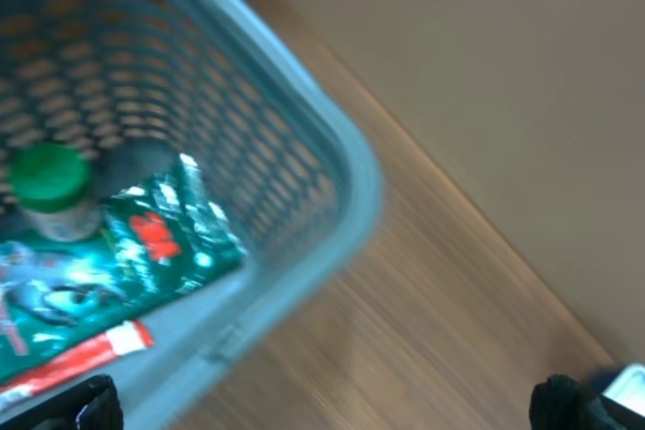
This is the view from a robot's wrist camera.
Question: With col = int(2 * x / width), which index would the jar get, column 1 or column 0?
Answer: column 0

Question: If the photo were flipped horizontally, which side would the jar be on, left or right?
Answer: right

